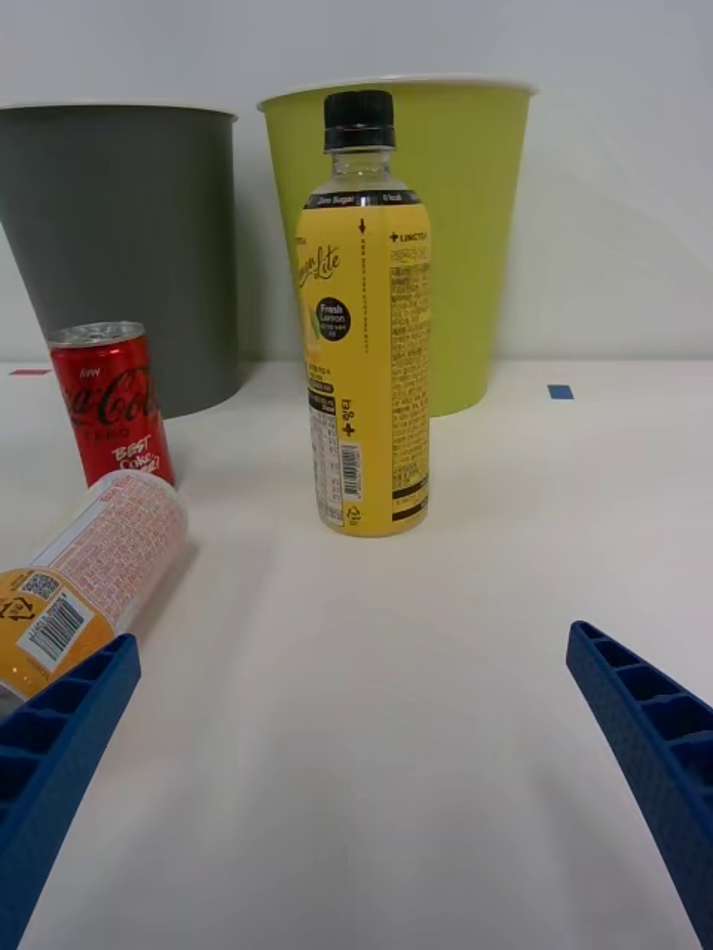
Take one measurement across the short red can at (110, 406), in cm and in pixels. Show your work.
Physical size ~ 4.6 cm
Opposite edges: (70, 415), (154, 398)
Apparent size = sqrt((154 - 70)**2 + (415 - 398)**2) = 86 px
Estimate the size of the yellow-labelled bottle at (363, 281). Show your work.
Physical size ~ 20.5 cm
Opposite edges: (363, 91), (363, 535)
Apparent size = 535 - 91 = 444 px
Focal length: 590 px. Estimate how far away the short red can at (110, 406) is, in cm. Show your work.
Depth = focal length * physical size / apparent size = 590 * 4.6 / 86 = 31.6 cm
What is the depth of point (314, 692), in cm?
22.6
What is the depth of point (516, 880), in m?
0.163
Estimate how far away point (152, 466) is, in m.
0.349
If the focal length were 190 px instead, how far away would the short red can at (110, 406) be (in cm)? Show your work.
Depth = focal length * physical size / apparent size = 190 * 4.6 / 86 = 10.2 cm
